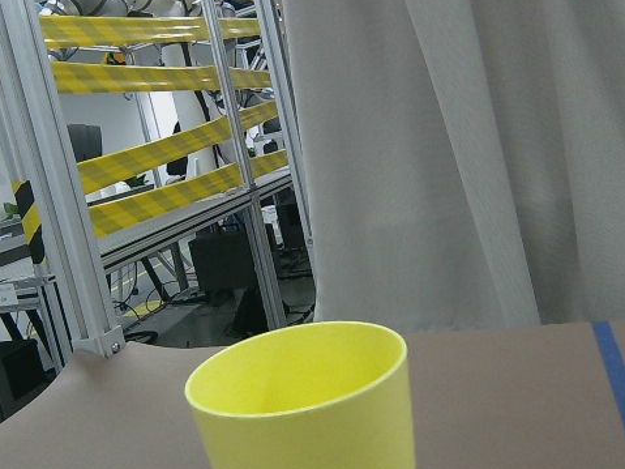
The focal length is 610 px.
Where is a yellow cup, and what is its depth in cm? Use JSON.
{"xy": [286, 418], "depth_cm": 18.0}
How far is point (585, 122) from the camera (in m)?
0.82
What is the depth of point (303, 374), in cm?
24.5
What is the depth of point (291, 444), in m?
0.18
